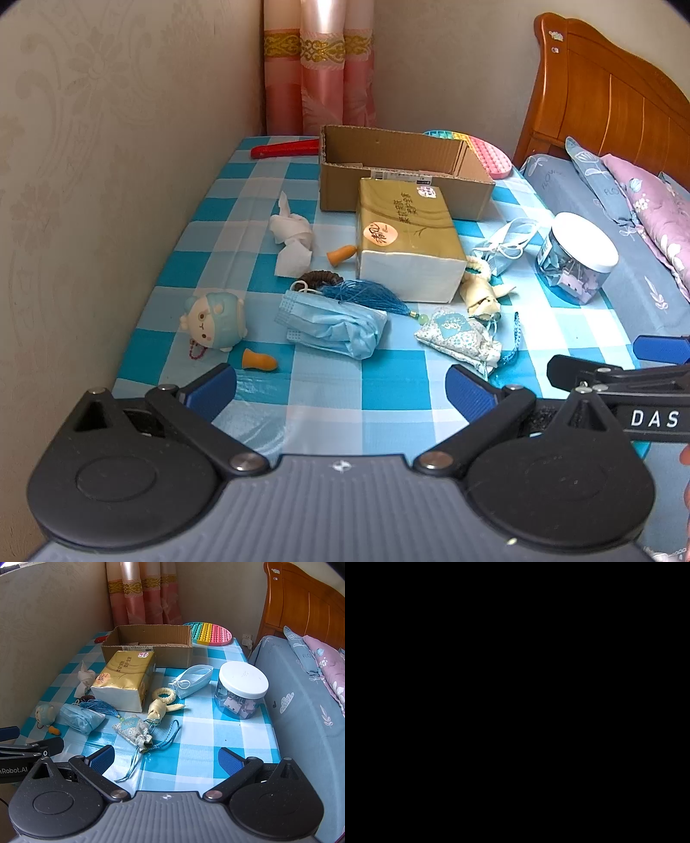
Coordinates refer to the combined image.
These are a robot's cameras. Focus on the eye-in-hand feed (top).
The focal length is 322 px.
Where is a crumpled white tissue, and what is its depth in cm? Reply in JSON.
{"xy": [291, 240], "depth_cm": 32.4}
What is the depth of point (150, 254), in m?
0.293
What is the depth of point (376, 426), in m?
0.222
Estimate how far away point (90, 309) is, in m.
0.199
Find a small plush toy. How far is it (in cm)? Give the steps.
Location: (216, 319)
Edge pixels: (214, 292), (214, 349)
Apparent size = 349 - 292 = 57 px
Physical size ≈ 4.5 cm
Distance = focal length · physical size / apparent size = 322 · 4.5 / 57 = 25.4 cm
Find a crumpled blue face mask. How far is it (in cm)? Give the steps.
Location: (334, 324)
Edge pixels: (279, 305), (380, 342)
Apparent size = √((380 - 279)² + (342 - 305)²) = 108 px
Physical size ≈ 8.4 cm
Distance = focal length · physical size / apparent size = 322 · 8.4 / 108 = 25.0 cm
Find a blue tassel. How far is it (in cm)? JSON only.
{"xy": [366, 295], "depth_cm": 28.9}
